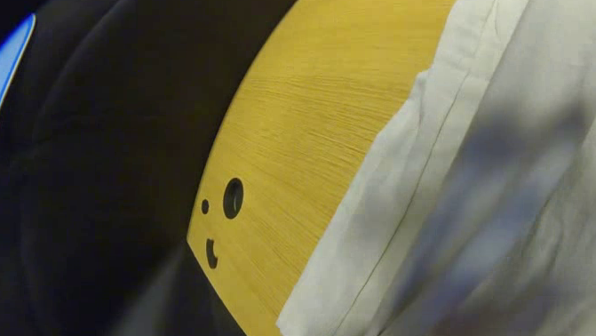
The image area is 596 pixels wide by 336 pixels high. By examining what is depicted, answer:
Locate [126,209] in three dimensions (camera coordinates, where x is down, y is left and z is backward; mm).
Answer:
(53, 269, -380)

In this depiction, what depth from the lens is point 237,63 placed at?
0.443 meters

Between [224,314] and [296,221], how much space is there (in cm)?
37.8

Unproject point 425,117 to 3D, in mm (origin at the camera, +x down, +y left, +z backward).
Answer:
(-41, -81, -174)

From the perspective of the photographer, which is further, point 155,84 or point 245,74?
point 245,74

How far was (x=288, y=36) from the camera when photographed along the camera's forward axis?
403 millimetres

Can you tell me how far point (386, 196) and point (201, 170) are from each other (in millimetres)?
376

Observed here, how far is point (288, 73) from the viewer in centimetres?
35.7

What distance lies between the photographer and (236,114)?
43.4 cm

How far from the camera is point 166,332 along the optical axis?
413 mm

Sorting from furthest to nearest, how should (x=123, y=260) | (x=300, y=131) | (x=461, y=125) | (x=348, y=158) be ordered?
1. (x=123, y=260)
2. (x=300, y=131)
3. (x=348, y=158)
4. (x=461, y=125)

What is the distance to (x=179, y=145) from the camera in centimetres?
42.7

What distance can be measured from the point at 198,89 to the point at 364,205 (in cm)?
34.5

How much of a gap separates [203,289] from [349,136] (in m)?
0.458

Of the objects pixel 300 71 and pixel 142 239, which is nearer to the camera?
pixel 300 71

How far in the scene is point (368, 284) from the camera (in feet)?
0.552

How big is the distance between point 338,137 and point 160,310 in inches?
18.50

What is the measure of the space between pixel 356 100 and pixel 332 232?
0.133 metres

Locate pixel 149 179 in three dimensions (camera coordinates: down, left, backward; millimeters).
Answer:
(6, 232, -402)

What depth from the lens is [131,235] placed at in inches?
15.72

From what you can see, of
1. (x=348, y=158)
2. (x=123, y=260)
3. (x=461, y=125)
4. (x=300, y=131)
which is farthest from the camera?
(x=123, y=260)

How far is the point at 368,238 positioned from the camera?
0.182 metres
